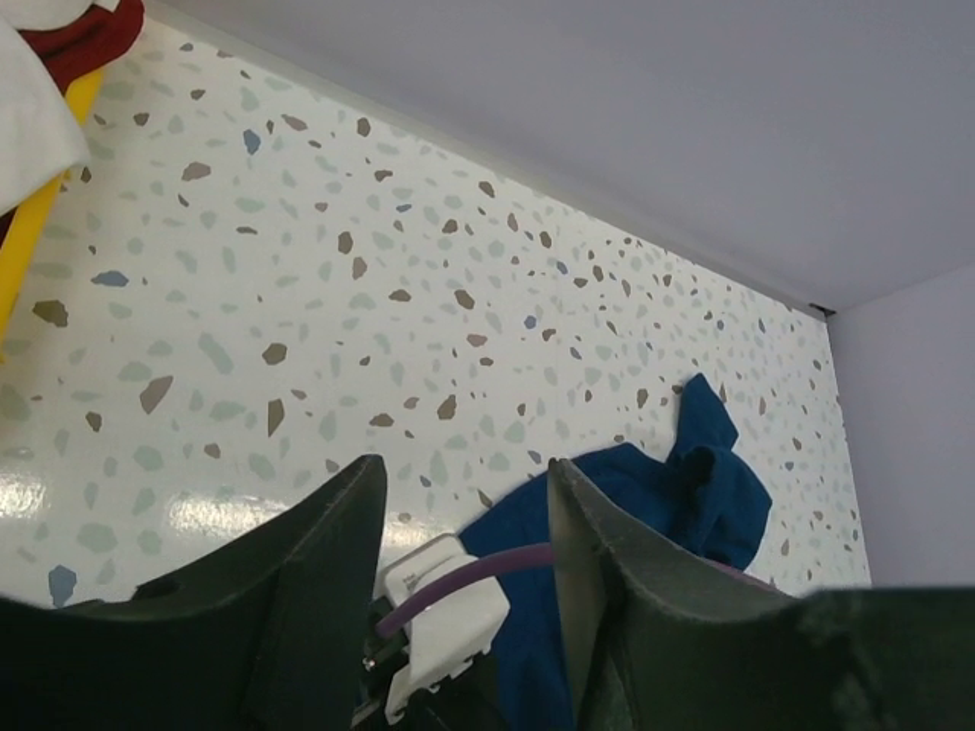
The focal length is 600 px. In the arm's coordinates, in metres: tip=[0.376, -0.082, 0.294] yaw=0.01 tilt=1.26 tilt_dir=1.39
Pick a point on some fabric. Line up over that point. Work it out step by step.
Fabric: pixel (41, 140)
Spot straight below the gripper: (245, 545)
Offset right in the picture: about -0.142 m
Offset up in the picture: about 0.186 m
Picture right, in the arm's axes = (cos(yaw), sin(yaw)) = (cos(0.01), sin(0.01)) = (1.000, 0.010)
Picture up, in the arm's axes = (-sin(yaw), cos(yaw)) = (-0.010, 1.000)
Move = offset right * picture right + offset up * picture up = -0.142 * (1.000, 0.010) + 0.186 * (-0.010, 1.000) = (-0.144, 0.185) m
New position = tip + move = (0.376, -0.082) + (-0.144, 0.185) = (0.232, 0.103) m
Length of the move = sqrt((-0.144)^2 + 0.185^2) = 0.234 m
Already lined up (within 0.02 m)? 0.234 >= 0.02, so no
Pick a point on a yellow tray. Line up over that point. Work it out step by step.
Yellow tray: pixel (32, 212)
Spot straight below the gripper: (245, 545)
Offset right in the picture: about -0.142 m
Offset up in the picture: about 0.158 m
Picture right, in the arm's axes = (cos(yaw), sin(yaw)) = (cos(0.01), sin(0.01)) = (1.000, 0.010)
Picture up, in the arm's axes = (-sin(yaw), cos(yaw)) = (-0.010, 1.000)
Move = offset right * picture right + offset up * picture up = -0.142 * (1.000, 0.010) + 0.158 * (-0.010, 1.000) = (-0.144, 0.157) m
New position = tip + move = (0.376, -0.082) + (-0.144, 0.157) = (0.232, 0.075) m
Length of the move = sqrt((-0.144)^2 + 0.157^2) = 0.213 m
Already lined up (within 0.02 m)? 0.213 >= 0.02, so no
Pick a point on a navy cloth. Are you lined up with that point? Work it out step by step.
Navy cloth: pixel (703, 498)
Spot straight below the gripper: (245, 545)
Offset right in the picture: about 0.355 m
Offset up in the picture: about 0.051 m
Picture right, in the arm's axes = (cos(yaw), sin(yaw)) = (cos(0.01), sin(0.01)) = (1.000, 0.010)
Picture up, in the arm's axes = (-sin(yaw), cos(yaw)) = (-0.010, 1.000)
Move = offset right * picture right + offset up * picture up = 0.355 * (1.000, 0.010) + 0.051 * (-0.010, 1.000) = (0.354, 0.055) m
New position = tip + move = (0.376, -0.082) + (0.354, 0.055) = (0.730, -0.027) m
Length of the move = sqrt(0.354^2 + 0.055^2) = 0.358 m
Lined up (within 0.02 m)? 0.358 >= 0.02, so no
